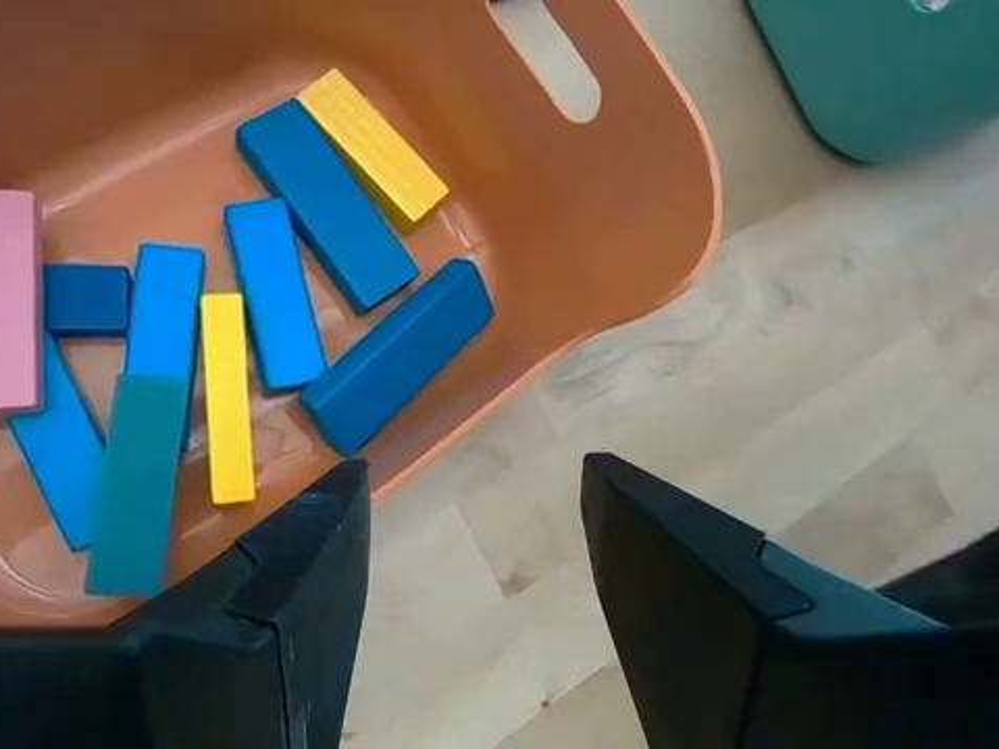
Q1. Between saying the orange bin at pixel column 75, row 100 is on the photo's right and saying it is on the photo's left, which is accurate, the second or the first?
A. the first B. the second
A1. B. the second

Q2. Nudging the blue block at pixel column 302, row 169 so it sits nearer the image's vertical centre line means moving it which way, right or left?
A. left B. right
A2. B. right

